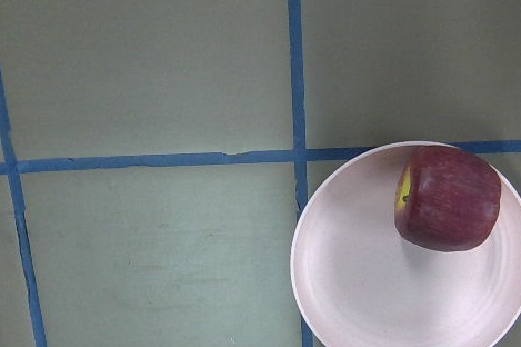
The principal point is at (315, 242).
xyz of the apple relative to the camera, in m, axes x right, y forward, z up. (0.090, 0.354, 0.033)
